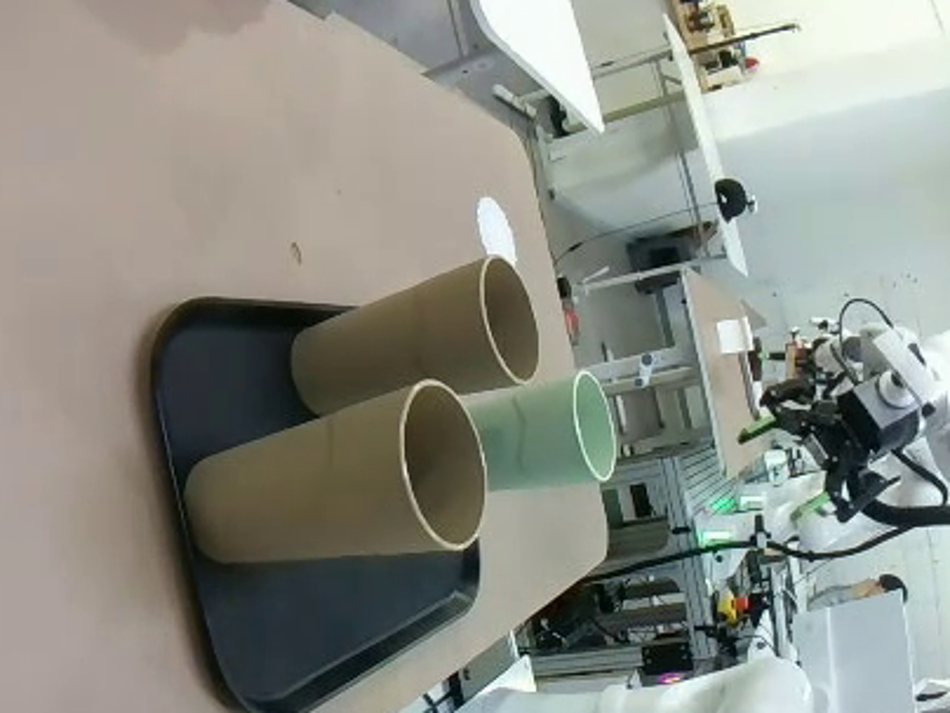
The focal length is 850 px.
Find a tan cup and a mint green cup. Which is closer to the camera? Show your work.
Tan cup: at (459, 330), depth: about 51.5 cm
Mint green cup: at (544, 431), depth: about 62.5 cm
Comparison: 51.5 < 62.5
Answer: tan cup
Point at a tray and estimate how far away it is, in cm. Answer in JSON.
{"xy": [299, 629], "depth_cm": 52.6}
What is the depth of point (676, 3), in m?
3.330
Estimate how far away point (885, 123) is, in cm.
333.8
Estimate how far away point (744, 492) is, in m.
2.727
